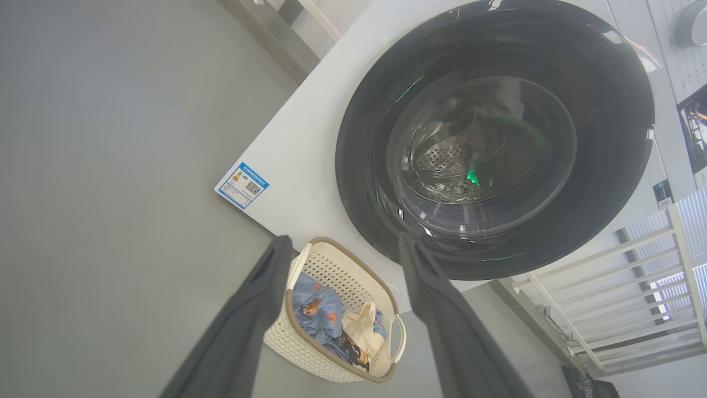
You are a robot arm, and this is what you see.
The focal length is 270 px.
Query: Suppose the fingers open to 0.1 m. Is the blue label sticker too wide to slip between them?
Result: nope
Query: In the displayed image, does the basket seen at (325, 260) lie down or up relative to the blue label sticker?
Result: down
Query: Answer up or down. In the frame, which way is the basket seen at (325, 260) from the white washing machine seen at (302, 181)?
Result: down
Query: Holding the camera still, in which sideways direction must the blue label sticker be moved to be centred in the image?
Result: right
